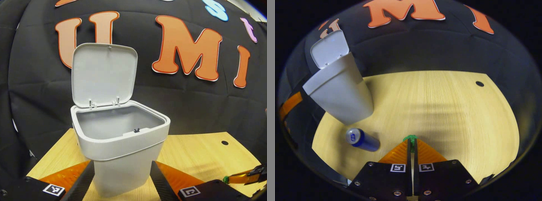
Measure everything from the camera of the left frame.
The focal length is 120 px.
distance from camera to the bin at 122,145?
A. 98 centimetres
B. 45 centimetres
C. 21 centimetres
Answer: C. 21 centimetres
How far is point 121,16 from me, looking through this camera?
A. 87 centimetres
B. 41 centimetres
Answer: B. 41 centimetres
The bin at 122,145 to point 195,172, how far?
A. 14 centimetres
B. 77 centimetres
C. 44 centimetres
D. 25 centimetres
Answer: C. 44 centimetres
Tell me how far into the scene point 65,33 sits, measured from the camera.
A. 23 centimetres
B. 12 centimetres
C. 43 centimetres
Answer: C. 43 centimetres
